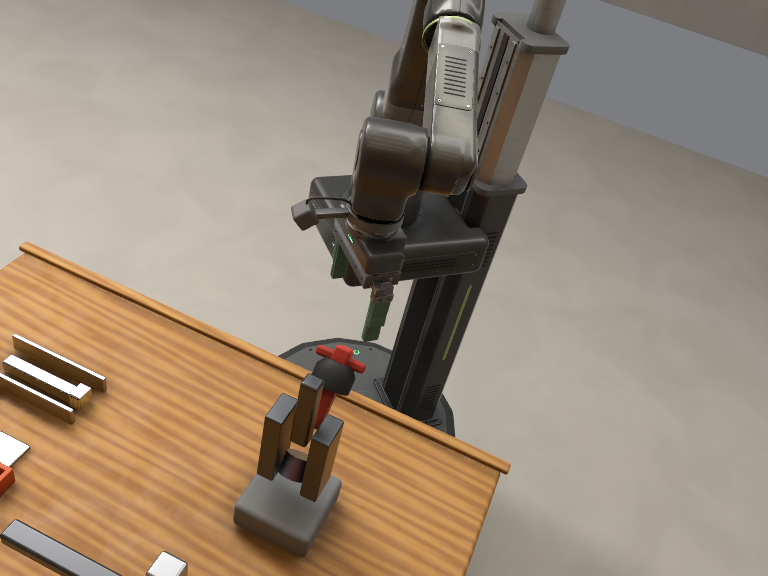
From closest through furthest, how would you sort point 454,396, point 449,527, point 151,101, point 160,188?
point 449,527, point 454,396, point 160,188, point 151,101

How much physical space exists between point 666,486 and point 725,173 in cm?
230.4

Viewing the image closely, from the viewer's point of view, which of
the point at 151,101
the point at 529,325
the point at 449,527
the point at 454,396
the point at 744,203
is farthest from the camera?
the point at 744,203

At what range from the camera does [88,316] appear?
4.324 ft

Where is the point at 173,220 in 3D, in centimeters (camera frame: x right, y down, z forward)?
(-78.4, -25.1, 274.4)

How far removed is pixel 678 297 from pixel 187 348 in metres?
2.308

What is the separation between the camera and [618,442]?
2.353m

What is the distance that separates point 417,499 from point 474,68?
667 millimetres

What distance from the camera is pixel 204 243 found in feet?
8.795

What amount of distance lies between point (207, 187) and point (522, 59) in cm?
191.6

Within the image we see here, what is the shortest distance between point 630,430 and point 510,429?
0.421 meters

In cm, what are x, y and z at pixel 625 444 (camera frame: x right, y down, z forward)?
(77.1, 50.0, 235.3)

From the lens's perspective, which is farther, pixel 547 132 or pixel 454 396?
pixel 547 132

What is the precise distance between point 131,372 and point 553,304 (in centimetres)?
190.7

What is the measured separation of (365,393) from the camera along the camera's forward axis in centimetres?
196.6

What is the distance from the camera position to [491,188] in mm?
1425

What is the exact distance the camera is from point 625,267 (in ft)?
10.170

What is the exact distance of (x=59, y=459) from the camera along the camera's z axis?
1.097 meters

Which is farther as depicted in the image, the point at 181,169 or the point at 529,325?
the point at 181,169

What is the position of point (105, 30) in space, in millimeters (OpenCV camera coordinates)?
(-1427, -1319, 3774)

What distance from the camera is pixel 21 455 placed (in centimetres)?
108.3

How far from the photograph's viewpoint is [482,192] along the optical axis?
1.422 meters

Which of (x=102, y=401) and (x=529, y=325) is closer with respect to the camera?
(x=102, y=401)
